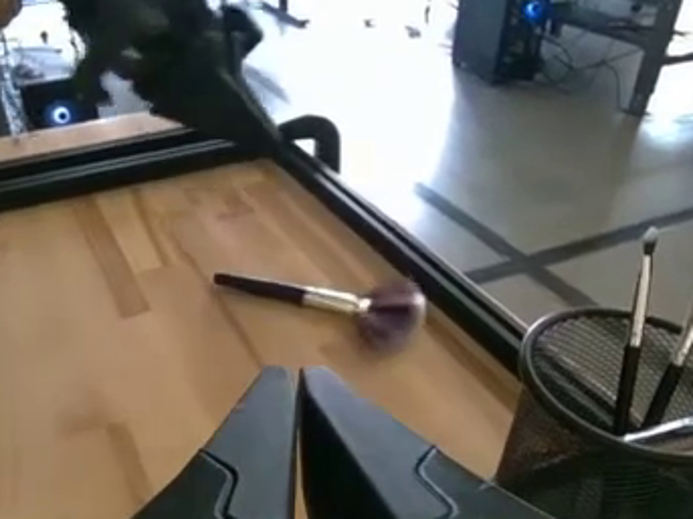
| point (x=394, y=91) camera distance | 3.3m |
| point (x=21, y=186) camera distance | 0.6m |
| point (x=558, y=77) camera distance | 3.6m |
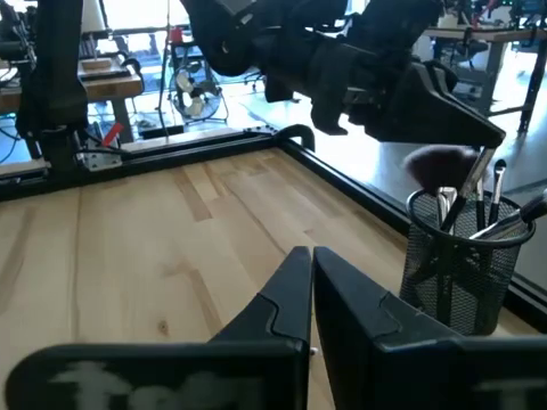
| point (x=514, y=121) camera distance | 3.3m |
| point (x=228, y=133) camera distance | 0.7m |
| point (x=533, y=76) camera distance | 3.0m |
